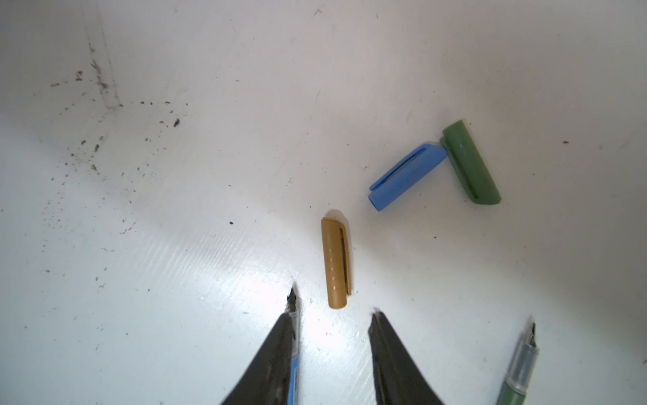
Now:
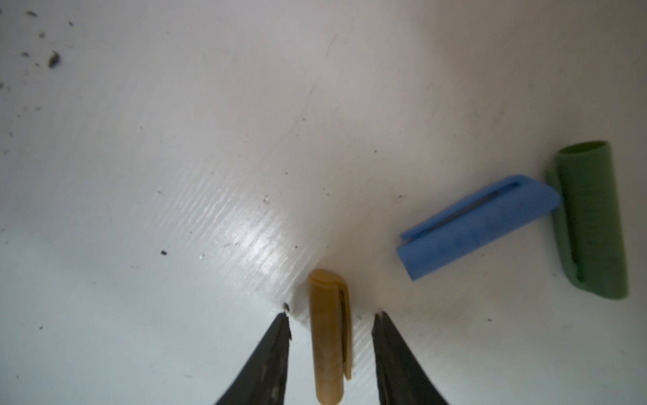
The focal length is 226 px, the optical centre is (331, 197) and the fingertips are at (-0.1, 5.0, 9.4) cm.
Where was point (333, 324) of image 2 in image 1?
[337, 254]
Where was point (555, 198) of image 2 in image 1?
[444, 152]
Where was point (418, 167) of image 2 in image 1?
[372, 149]
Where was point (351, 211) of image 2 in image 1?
[339, 180]
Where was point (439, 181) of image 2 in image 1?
[384, 155]
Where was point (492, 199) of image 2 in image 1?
[413, 159]
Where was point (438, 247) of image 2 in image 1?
[389, 189]
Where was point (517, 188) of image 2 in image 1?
[425, 150]
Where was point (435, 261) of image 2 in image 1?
[389, 197]
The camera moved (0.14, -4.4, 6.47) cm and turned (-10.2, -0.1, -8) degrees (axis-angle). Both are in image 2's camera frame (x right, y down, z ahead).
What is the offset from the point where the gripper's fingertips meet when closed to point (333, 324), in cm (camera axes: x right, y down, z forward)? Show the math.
In image 1: (337, 254)
Lens distortion: small
With the camera's turn undone = (337, 254) rotated by (10.2, 0.1, 8) degrees = (332, 213)
Parallax in y = 213 - 324 = -111 px
Pixels from centre = 213 - 197 = 16 px
Depth = (focal length * move down - pixels from centre * move ahead) / parallax = (226 * (-4.4) - 16 * 6.47) / (-111) = (-994.4 - 103.52) / (-111) = -1097.92 / (-111) = 9.9 cm
Right of the camera ≈ 0.1 cm
Down from the camera ≈ 5.2 cm
Offset = (right, down, depth) - fingertips = (0.1, 5.2, 9.9) - (-0.1, 5.0, 9.4) = (0.2, 0.2, 0.5) cm
Between the fingers? yes
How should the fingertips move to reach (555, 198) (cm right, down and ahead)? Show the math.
In image 1: (444, 152)
Lens distortion: small
With the camera's turn undone = (444, 152) rotated by (10.2, 0.1, 8) degrees = (458, 126)
Parallax in x = 458 - 555 = -97 px
Pixels from centre = 458 - 331 = 127 px
Depth = (focal length * move right - pixels from centre * move ahead) / parallax = (226 * 0.14 - 127 * 6.47) / (-97) = (31.64 - 821.69) / (-97) = -790.05 / (-97) = 8.1 cm
Right of the camera = (x - centre x) * depth / focal length = (555 - 331) * 8.1 / 226 = 8.0 cm
Down from the camera = (y - centre y) * depth / focal length = (198 - 197) * 8.1 / 226 = 0.0 cm
Offset = (right, down, depth) - fingertips = (8.0, 0.0, 8.1) - (-0.1, 5.0, 9.4) = (8.1, -5.0, -1.3) cm
Between the fingers? no
